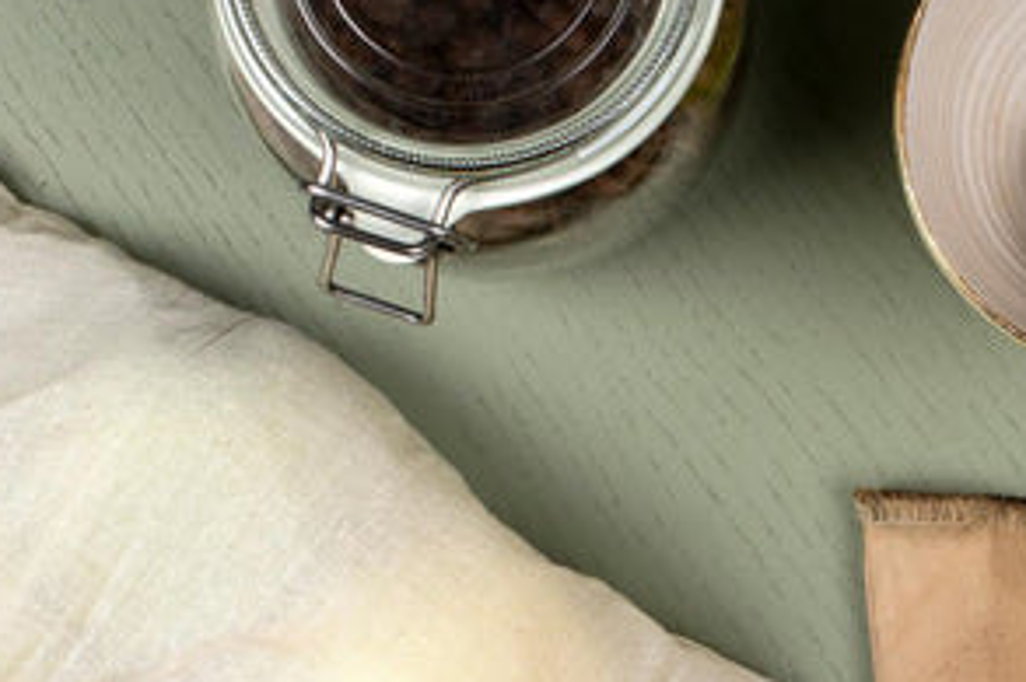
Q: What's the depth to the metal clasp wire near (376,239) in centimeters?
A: 51.3
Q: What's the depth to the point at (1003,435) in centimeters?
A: 58.9
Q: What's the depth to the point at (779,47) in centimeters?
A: 58.5
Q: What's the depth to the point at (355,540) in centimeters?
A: 55.8
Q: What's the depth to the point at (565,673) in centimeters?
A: 56.3
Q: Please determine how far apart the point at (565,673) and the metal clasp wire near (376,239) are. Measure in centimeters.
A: 9.8
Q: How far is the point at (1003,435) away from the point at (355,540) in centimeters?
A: 13.7
